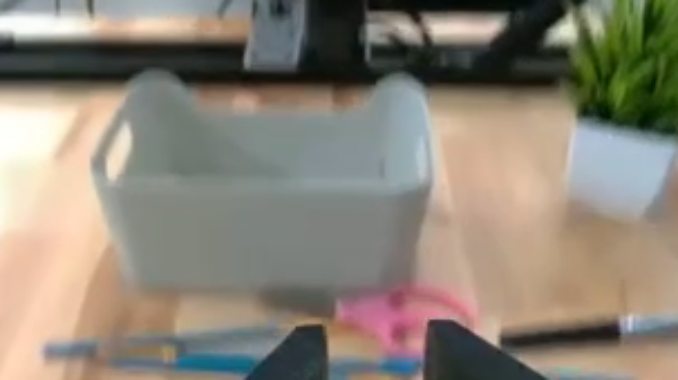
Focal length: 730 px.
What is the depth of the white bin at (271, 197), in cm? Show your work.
True size ≈ 18.1 cm
Edges: (95, 181), (430, 181)
Apparent size = 430 − 95 = 335 px
Distance from the camera = focal length × true size / apparent size = 730 × 18.1 / 335 = 39.4 cm
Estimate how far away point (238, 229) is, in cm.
41.2
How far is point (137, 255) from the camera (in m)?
0.42
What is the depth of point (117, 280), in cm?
44.9
